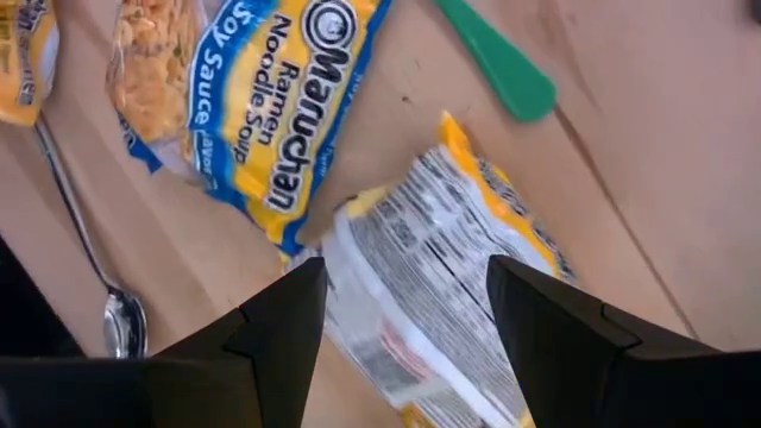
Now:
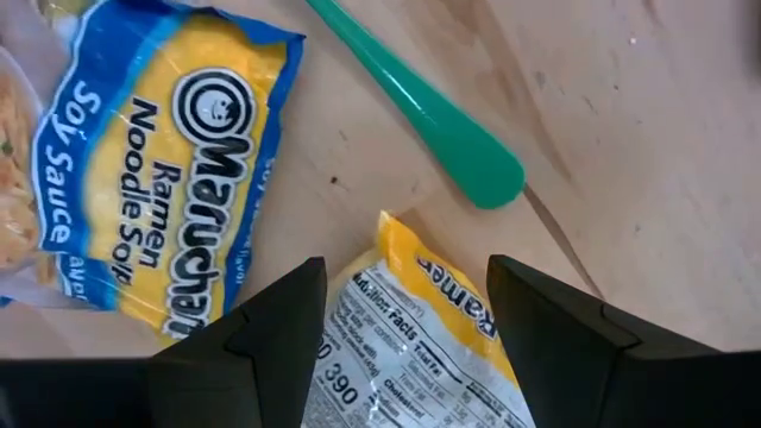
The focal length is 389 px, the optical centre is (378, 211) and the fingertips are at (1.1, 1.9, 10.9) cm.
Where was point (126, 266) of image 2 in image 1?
[245, 146]
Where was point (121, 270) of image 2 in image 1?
[240, 150]
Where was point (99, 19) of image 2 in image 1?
out of view
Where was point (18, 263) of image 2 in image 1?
[170, 137]
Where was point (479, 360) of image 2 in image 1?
[511, 232]
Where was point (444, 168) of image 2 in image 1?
[493, 90]
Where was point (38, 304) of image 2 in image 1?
[177, 173]
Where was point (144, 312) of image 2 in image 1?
[251, 185]
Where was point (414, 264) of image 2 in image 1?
[466, 152]
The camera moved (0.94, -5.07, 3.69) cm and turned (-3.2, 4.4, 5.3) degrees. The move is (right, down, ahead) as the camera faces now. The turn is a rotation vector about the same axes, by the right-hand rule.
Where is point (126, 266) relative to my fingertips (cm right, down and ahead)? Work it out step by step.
Same point in image 1: (245, 146)
Lens distortion: small
Without the rotation = (245, 146) rotated by (3.2, -4.4, -5.3) degrees = (202, 136)
Shift in y = 136 − 266 = -130 px
Pixels from centre = 136 − 211 = -75 px
Depth = (focal length × move down − pixels from centre × move ahead) / shift = (389 × (-5.07) − (-75) × 3.69) / (-130) = (-1972.23 − (-276.75)) / (-130) = -1695.48 / (-130) = 13.0 cm
Right of the camera = (x − centre x) × depth / focal length = (126 − 378) × 13.0 / 389 = -8.4 cm
Down from the camera = (y − centre y) × depth / focal length = (266 − 211) × 13.0 / 389 = 1.8 cm
From the fingertips = (right, down, depth) − fingertips = (-8.4, 1.8, 13.0) − (1.1, 1.9, 10.9) = (-9.5, -0.1, 2.1) cm
Is that point where the fingertips would close? no
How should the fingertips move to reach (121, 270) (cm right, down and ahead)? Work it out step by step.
Same point in image 1: (240, 150)
Lens distortion: small
Without the rotation = (240, 150) rotated by (3.2, -4.4, -5.3) degrees = (197, 140)
Shift in y = 140 − 270 = -130 px
Pixels from centre = 140 − 211 = -71 px
Depth = (focal length × move down − pixels from centre × move ahead) / shift = (389 × (-5.07) − (-71) × 3.69) / (-130) = (-1972.23 − (-261.99)) / (-130) = -1710.24 / (-130) = 13.2 cm
Right of the camera = (x − centre x) × depth / focal length = (121 − 378) × 13.2 / 389 = -8.7 cm
Down from the camera = (y − centre y) × depth / focal length = (270 − 211) × 13.2 / 389 = 2.0 cm
From the fingertips = (right, down, depth) − fingertips = (-8.7, 2.0, 13.2) − (1.1, 1.9, 10.9) = (-9.8, 0.1, 2.3) cm
Is that point where the fingertips would close? no
